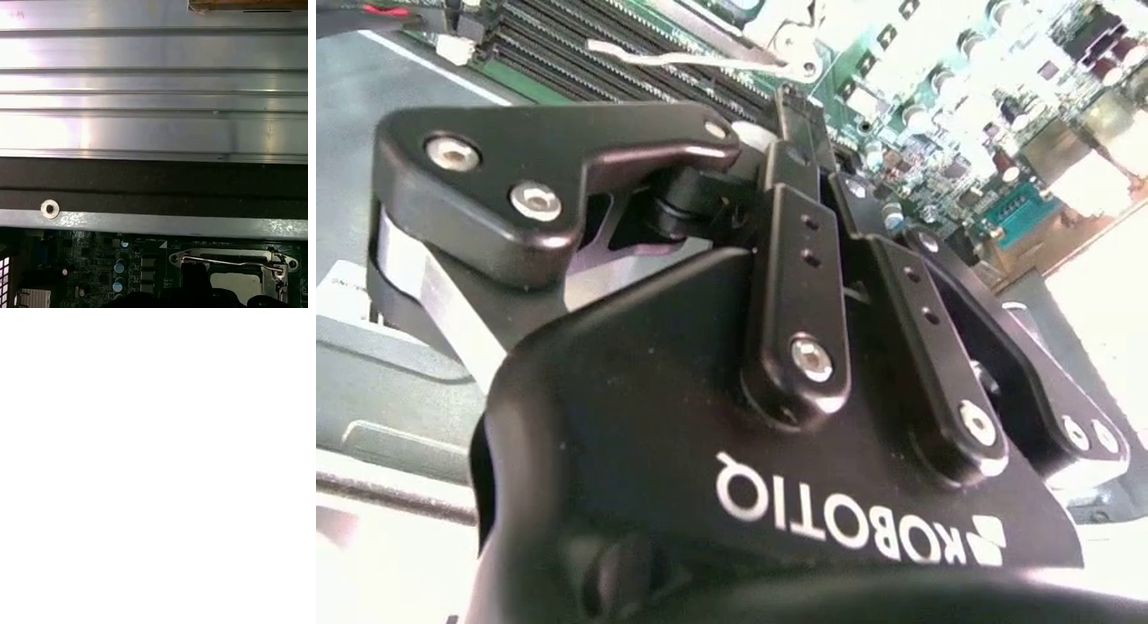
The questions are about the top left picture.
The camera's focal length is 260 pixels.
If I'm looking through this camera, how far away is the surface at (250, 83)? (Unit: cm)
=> 23.9 cm
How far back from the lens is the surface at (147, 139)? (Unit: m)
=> 0.248 m
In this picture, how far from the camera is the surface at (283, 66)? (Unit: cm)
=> 23.6 cm
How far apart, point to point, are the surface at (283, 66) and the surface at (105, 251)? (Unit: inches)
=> 9.1 in
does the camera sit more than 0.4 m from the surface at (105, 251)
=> No
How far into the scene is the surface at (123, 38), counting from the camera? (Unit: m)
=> 0.251 m
